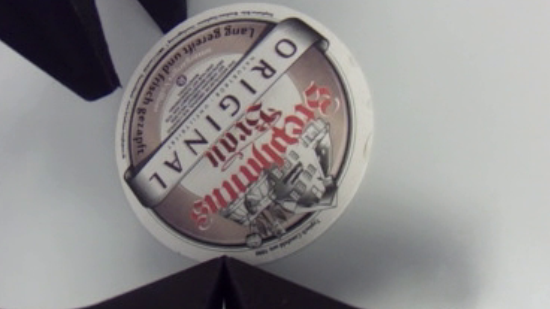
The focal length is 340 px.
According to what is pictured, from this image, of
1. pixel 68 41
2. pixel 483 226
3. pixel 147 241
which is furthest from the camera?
pixel 147 241

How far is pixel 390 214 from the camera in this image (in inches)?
4.11

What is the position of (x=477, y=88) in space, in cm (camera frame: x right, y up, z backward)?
(7.3, 2.4, -10.4)

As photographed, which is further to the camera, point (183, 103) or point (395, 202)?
point (183, 103)

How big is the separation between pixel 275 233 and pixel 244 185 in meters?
0.02

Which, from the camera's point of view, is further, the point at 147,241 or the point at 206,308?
the point at 147,241

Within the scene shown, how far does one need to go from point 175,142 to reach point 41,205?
85mm

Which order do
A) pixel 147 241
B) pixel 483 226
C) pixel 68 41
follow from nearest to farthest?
pixel 68 41, pixel 483 226, pixel 147 241

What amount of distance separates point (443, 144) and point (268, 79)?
0.215ft

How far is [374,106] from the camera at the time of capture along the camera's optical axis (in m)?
0.11

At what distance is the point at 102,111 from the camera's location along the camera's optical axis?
140mm

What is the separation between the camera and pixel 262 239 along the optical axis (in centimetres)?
11.2

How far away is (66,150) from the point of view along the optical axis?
0.14 metres

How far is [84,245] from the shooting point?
5.10 inches

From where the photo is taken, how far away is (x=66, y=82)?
0.231 ft

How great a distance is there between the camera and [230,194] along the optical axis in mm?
118

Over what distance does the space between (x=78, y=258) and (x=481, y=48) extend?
0.19 metres

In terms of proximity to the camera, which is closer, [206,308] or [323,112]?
[206,308]

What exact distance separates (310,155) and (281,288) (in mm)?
46

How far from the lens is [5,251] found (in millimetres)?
144

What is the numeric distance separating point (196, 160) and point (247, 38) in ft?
0.17

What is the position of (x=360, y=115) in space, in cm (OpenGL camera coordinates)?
(2.9, 1.3, -11.2)

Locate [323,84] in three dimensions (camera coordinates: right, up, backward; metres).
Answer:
(0.017, 0.025, -0.117)
